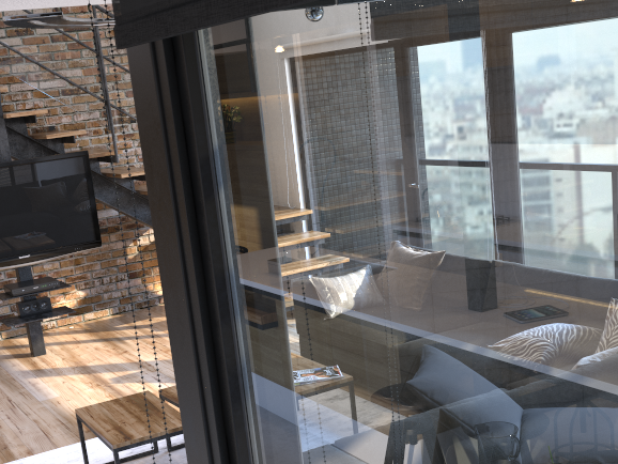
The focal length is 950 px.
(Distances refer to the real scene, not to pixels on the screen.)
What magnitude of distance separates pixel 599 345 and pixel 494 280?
12cm

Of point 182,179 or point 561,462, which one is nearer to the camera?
point 561,462

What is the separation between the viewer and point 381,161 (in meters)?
0.96

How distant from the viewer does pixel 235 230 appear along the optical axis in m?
1.29

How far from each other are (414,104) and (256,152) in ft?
1.12

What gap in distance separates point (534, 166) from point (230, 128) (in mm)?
558

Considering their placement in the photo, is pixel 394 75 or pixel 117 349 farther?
pixel 117 349

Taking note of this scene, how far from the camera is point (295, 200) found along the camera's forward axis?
3.70ft

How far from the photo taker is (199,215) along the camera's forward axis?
134 cm

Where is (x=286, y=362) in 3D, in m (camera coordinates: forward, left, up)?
(1.23, 0.03, -0.17)

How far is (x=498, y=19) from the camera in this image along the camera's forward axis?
2.57 ft

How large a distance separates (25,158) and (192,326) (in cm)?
644

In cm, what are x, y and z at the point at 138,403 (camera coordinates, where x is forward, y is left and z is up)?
(475, 87, -87)

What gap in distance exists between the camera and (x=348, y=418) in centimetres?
111

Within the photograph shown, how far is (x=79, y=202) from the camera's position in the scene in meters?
7.20

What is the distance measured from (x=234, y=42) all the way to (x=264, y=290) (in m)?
0.32

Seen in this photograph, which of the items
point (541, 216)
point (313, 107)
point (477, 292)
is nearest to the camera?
point (541, 216)

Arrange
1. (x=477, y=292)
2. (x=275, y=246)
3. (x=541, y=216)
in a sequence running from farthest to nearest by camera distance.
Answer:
(x=275, y=246), (x=477, y=292), (x=541, y=216)

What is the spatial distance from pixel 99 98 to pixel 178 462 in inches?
131

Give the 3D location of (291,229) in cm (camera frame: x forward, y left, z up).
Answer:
(115, 2, 0)

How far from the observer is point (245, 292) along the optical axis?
1.30 m

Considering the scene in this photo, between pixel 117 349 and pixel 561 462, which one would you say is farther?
pixel 117 349

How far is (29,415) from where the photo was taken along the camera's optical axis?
231 inches
